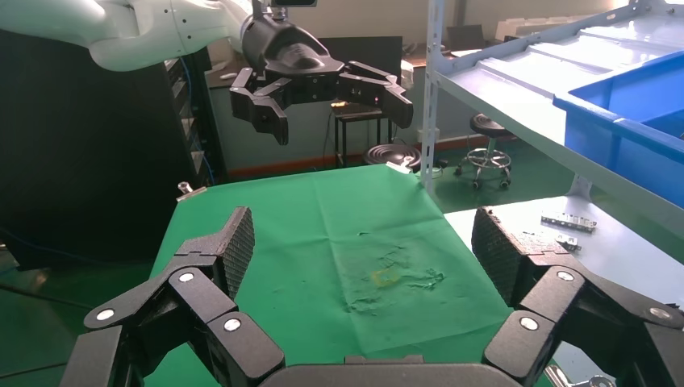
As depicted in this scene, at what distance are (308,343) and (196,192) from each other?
522 mm

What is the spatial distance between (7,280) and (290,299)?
6.848ft

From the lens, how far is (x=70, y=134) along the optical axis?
147.6 cm

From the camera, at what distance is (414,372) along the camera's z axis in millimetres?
66

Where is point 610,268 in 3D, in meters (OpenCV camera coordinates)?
(0.530, 0.142, 0.694)

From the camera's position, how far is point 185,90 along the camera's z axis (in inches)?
70.17

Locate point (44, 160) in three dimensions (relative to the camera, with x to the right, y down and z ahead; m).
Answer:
(-1.303, -0.163, 1.515)

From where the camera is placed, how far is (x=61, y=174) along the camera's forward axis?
1.560m

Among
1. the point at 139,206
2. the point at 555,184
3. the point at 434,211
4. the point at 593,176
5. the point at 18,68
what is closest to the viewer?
the point at 593,176

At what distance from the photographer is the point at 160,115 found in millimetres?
1496

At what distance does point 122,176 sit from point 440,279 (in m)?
1.578

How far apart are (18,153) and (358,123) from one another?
5.768 ft

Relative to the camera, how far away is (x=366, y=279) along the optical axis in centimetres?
60.0

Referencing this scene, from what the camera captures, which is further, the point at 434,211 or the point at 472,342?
the point at 434,211

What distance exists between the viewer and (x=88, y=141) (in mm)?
1504

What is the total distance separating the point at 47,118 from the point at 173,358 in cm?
146.8

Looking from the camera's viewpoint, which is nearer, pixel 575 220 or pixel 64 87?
pixel 575 220

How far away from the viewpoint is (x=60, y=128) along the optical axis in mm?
1457

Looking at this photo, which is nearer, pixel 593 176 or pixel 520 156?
pixel 593 176

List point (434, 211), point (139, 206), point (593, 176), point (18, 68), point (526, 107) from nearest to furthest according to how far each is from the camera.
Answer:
point (593, 176)
point (526, 107)
point (434, 211)
point (18, 68)
point (139, 206)

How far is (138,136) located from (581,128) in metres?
1.645

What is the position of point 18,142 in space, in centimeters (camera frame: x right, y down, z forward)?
(-136.6, -23.1, 146.0)

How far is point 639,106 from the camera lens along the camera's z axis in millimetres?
386
